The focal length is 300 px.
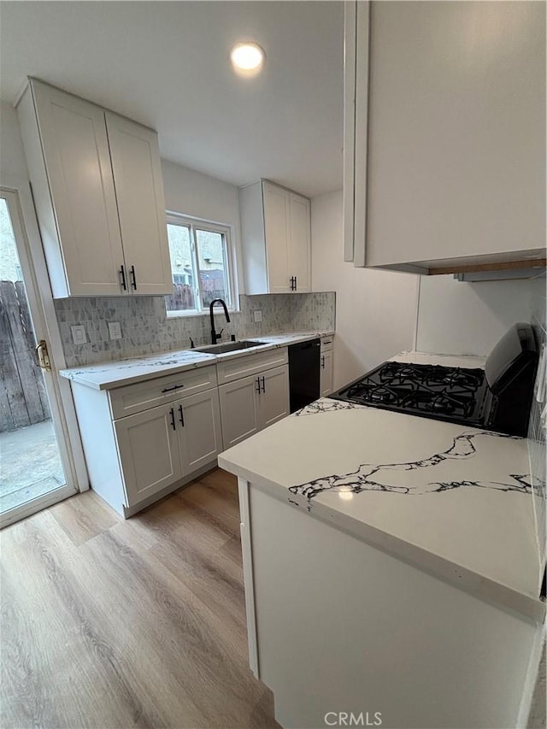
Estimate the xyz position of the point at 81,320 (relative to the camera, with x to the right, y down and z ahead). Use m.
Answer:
(-1.33, -0.30, 2.06)

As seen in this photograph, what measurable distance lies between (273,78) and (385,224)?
1.59 m

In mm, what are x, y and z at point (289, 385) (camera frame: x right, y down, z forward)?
(163, 212, 3059)

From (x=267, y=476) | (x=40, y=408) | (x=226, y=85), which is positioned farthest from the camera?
(x=40, y=408)

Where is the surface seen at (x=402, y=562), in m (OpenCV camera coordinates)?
(0.25, 0.38, 0.57)

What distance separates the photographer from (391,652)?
2.06ft

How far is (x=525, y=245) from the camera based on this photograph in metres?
0.45

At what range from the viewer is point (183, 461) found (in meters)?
2.12

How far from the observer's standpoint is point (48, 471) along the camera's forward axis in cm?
212

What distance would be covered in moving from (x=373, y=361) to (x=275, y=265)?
5.09ft

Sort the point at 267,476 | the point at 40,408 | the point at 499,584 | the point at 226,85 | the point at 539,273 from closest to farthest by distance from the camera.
1. the point at 499,584
2. the point at 267,476
3. the point at 539,273
4. the point at 226,85
5. the point at 40,408

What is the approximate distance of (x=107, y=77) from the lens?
4.97 feet

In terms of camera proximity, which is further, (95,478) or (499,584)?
(95,478)

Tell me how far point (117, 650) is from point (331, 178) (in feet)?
12.1

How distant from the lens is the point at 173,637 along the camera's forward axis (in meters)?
1.25

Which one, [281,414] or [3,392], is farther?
[281,414]

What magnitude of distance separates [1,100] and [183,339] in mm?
1770

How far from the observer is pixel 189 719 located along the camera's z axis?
1.01m

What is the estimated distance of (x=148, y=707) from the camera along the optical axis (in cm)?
105

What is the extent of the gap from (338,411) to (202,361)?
4.32 feet

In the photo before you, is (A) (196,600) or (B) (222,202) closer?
(A) (196,600)

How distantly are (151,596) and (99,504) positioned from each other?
91 centimetres

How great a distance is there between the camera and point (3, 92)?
1.59m
